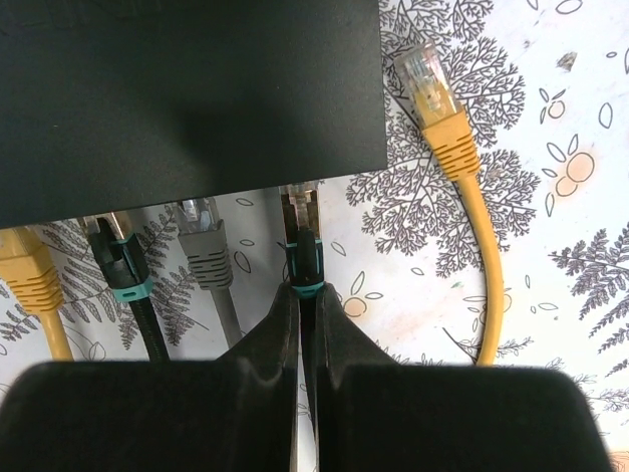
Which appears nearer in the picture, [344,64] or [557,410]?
[557,410]

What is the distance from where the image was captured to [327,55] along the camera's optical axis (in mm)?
93

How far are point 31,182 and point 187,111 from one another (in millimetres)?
46

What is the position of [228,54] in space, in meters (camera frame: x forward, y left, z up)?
(0.091, 0.020, 0.042)

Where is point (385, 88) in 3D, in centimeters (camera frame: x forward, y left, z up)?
(12.2, -2.2, 4.5)

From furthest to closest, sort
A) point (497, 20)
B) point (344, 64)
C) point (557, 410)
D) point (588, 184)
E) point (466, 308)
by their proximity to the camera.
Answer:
point (466, 308), point (588, 184), point (497, 20), point (344, 64), point (557, 410)

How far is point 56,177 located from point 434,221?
0.389 ft

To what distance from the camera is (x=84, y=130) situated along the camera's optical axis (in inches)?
3.78

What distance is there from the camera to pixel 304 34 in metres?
0.091

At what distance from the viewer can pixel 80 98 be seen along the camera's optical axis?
0.305ft

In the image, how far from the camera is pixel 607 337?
0.576ft

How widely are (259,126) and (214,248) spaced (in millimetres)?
45

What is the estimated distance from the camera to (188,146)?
0.324 feet

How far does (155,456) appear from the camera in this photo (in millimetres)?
29

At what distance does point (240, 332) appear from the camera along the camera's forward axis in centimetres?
15.3

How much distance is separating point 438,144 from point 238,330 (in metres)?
0.099

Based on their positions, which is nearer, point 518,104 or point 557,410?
point 557,410

